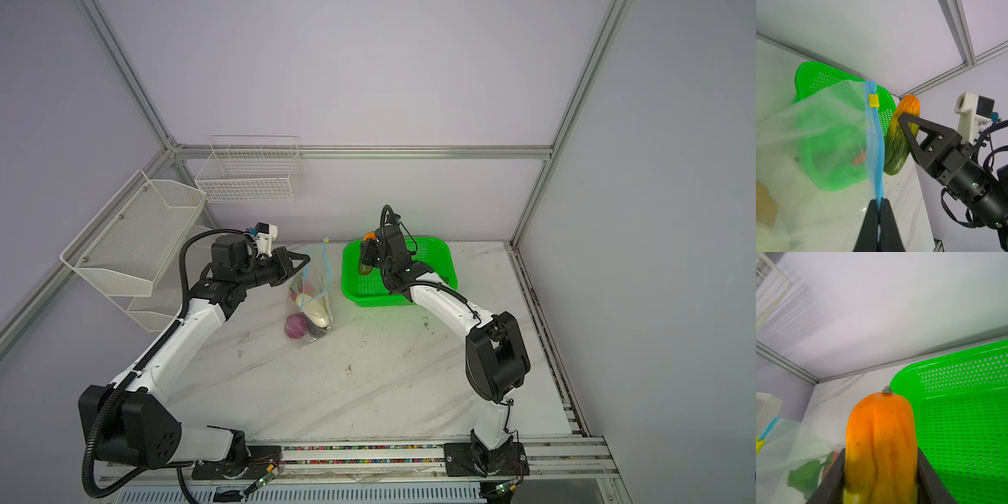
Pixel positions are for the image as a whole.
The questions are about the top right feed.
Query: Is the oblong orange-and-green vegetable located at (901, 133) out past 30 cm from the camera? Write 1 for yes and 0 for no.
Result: 0
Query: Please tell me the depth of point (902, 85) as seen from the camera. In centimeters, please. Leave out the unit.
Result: 79.1
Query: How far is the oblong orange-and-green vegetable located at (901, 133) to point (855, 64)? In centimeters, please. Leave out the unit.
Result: 41.1
